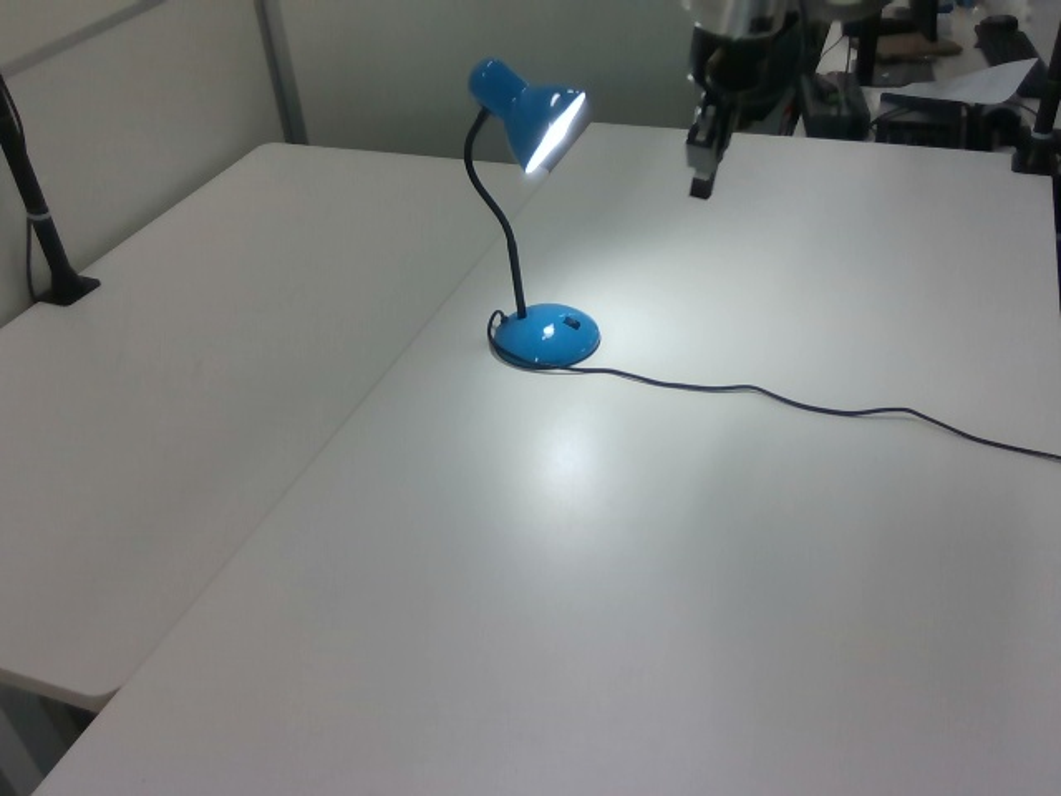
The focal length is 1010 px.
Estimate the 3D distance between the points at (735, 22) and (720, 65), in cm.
4.5
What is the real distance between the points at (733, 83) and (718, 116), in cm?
3.4
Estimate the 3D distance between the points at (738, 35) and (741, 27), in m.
0.008
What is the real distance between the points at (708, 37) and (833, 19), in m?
0.152
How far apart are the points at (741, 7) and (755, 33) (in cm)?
2.9
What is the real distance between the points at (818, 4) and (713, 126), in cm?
19.3
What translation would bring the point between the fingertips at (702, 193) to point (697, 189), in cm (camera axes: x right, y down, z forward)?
-0.8, 0.0, -1.6
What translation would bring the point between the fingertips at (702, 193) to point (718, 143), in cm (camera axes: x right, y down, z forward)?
0.7, -3.8, -5.9
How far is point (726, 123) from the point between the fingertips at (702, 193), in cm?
9.4
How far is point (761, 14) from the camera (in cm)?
91.0
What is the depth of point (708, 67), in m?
0.956
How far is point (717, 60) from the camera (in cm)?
94.8
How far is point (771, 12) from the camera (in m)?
0.913
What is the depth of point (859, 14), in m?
0.811
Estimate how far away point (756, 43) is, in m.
0.948
